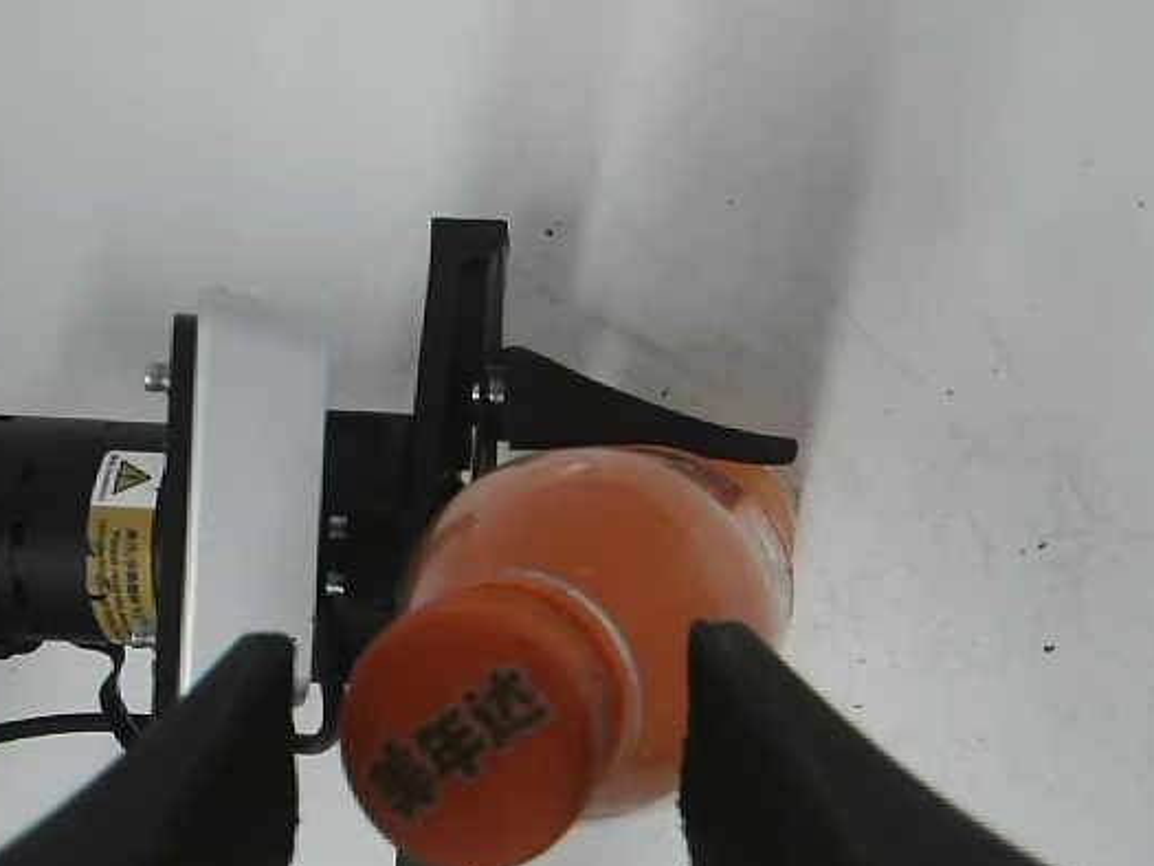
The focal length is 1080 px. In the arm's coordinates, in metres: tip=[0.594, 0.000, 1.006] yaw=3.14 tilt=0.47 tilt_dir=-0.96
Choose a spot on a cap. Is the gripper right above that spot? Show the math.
Cap: pixel (471, 737)
Going straight down, the gripper lands at: (491, 714)
Gap right in the image ≈ 0.002 m
Gap up in the image ≈ 0.002 m
Image right, in the arm's axes = (cos(yaw), sin(yaw)) = (cos(3.14), sin(3.14)) = (-1.000, 0.002)
Image up, in the arm's axes = (-sin(yaw), cos(yaw)) = (-0.002, -1.000)
Move = gap right × image right + gap up × image up = 0.002 × (-1.000, 0.002) + 0.002 × (-0.002, -1.000) = (-0.002, -0.002) m
Goal = tip + move = (0.594, 0.000) + (-0.002, -0.002) = (0.592, -0.002) m
Distance to move = √((-0.002)² + (-0.002)²) = 0.003 m
Lined up (within 0.02 m)? 0.003 < 0.02, so yes
